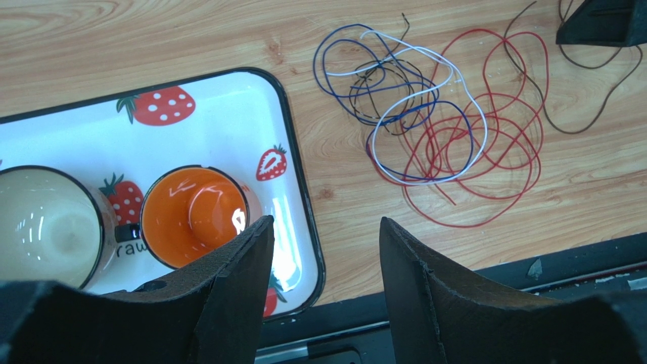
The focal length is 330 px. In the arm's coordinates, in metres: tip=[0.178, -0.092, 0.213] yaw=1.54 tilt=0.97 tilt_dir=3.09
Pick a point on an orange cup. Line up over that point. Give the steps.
Orange cup: pixel (194, 216)
Where the gripper would land: (322, 221)
Gap right in the picture ≈ -0.134 m
Gap up in the picture ≈ 0.004 m
Picture right, in the arm's axes = (cos(yaw), sin(yaw)) = (cos(1.54), sin(1.54)) = (0.031, 1.000)
Picture up, in the arm's axes = (-sin(yaw), cos(yaw)) = (-1.000, 0.031)
Move = gap right × picture right + gap up × picture up = -0.134 × (0.031, 1.000) + 0.004 × (-1.000, 0.031) = (-0.008, -0.134) m
New position = tip + move = (0.178, -0.092) + (-0.008, -0.134) = (0.170, -0.226) m
Length of the move = √((-0.008)² + (-0.134)²) = 0.134 m
Lined up already (within 0.02 m)? 0.134 ≥ 0.02, so no
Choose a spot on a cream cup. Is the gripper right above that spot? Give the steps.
Cream cup: pixel (46, 224)
Where the gripper would land: (322, 221)
Gap right in the picture ≈ -0.281 m
Gap up in the picture ≈ -0.006 m
Picture right, in the arm's axes = (cos(yaw), sin(yaw)) = (cos(1.54), sin(1.54)) = (0.031, 1.000)
Picture up, in the arm's axes = (-sin(yaw), cos(yaw)) = (-1.000, 0.031)
Move = gap right × picture right + gap up × picture up = -0.281 × (0.031, 1.000) + (-0.006) × (-1.000, 0.031) = (-0.003, -0.281) m
New position = tip + move = (0.178, -0.092) + (-0.003, -0.281) = (0.175, -0.373) m
Length of the move = √((-0.003)² + (-0.281)²) = 0.281 m
Lined up (within 0.02 m)? 0.281 ≥ 0.02, so no
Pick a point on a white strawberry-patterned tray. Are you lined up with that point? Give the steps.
White strawberry-patterned tray: pixel (228, 94)
Where the gripper would land: (322, 221)
Gap right in the picture ≈ -0.104 m
Gap up in the picture ≈ 0.136 m
Picture right, in the arm's axes = (cos(yaw), sin(yaw)) = (cos(1.54), sin(1.54)) = (0.031, 1.000)
Picture up, in the arm's axes = (-sin(yaw), cos(yaw)) = (-1.000, 0.031)
Move = gap right × picture right + gap up × picture up = -0.104 × (0.031, 1.000) + 0.136 × (-1.000, 0.031) = (-0.139, -0.100) m
New position = tip + move = (0.178, -0.092) + (-0.139, -0.100) = (0.039, -0.192) m
Length of the move = √((-0.139)² + (-0.100)²) = 0.171 m
Lined up (within 0.02 m)? 0.171 ≥ 0.02, so no
